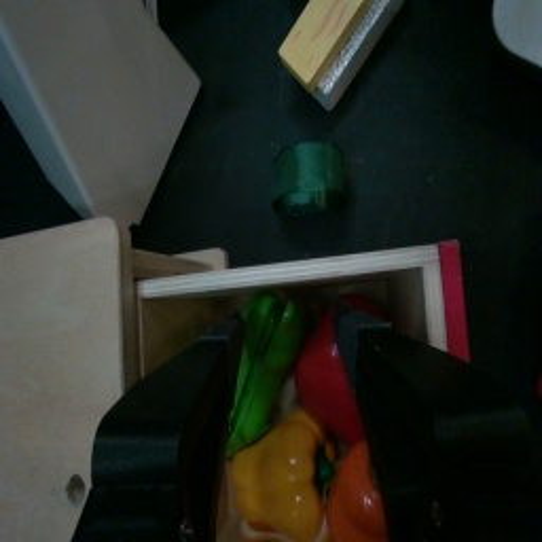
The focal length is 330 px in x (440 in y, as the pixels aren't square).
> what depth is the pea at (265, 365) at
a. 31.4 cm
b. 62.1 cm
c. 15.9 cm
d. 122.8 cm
c
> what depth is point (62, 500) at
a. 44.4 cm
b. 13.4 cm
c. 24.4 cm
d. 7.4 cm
b
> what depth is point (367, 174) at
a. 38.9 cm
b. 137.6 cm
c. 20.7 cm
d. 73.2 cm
c
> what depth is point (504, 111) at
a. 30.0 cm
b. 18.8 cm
b
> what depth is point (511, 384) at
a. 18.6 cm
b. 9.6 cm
a
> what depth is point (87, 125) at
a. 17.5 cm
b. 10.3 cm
a
